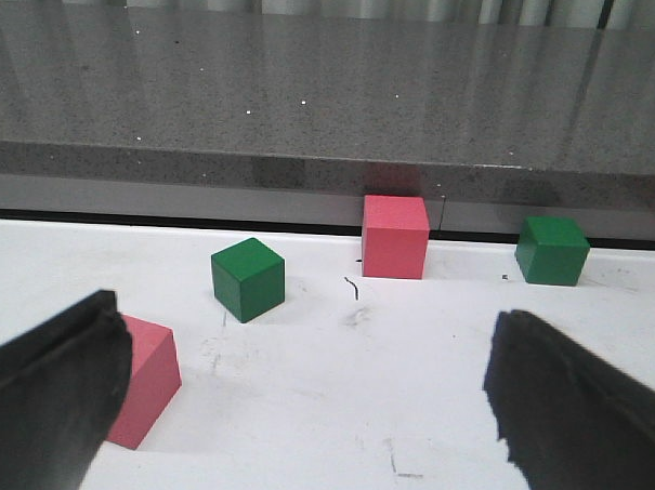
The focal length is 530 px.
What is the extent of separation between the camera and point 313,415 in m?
0.396

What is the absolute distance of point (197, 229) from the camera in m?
0.584

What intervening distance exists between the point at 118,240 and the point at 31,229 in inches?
3.86

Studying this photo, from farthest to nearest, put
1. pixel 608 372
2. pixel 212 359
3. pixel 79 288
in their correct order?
pixel 79 288, pixel 212 359, pixel 608 372

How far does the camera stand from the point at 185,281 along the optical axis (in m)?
0.513

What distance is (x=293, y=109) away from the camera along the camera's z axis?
63.2cm

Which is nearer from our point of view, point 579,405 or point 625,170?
point 579,405

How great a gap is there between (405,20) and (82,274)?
0.813 metres

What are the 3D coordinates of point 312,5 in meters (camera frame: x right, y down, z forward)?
(-0.031, -0.490, 1.069)

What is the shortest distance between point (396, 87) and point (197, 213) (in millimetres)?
322

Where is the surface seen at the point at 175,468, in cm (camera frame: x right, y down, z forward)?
(-10.0, 14.7, 36.0)

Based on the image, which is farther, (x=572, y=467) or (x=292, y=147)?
(x=292, y=147)

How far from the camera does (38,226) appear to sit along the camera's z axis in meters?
0.580

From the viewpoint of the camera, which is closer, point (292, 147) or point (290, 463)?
point (290, 463)

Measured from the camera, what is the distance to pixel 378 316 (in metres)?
0.484

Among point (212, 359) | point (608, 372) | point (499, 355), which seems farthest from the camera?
point (212, 359)

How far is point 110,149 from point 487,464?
1.451ft

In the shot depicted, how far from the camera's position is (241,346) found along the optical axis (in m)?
0.448

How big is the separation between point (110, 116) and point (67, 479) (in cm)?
57.9

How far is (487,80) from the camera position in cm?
74.4

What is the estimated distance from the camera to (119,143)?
1.779ft

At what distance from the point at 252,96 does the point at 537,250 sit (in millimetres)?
385

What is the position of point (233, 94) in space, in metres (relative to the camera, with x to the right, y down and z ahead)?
(-0.120, -0.191, 0.666)
